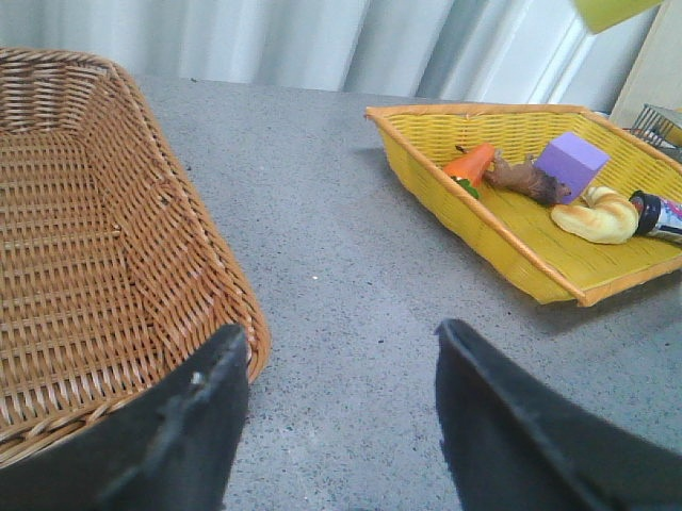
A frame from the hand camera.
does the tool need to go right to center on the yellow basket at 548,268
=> yes
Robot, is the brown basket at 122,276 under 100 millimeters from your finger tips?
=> no
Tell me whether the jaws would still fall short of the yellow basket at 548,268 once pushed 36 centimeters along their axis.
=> no
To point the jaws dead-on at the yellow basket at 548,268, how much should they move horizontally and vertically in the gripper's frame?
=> 162 millimeters right, then 94 millimeters down
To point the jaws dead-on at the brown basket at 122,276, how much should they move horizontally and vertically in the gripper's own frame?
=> 134 millimeters left, then 68 millimeters down
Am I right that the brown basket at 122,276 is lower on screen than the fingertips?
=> no
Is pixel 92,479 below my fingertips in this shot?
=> yes
